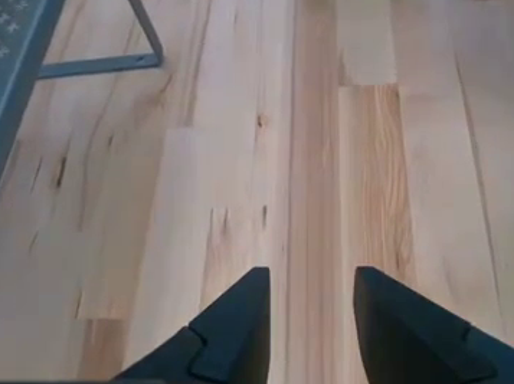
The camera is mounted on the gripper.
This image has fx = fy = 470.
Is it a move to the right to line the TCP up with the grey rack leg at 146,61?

no

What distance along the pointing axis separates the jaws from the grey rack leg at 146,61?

I'd say 315 mm.

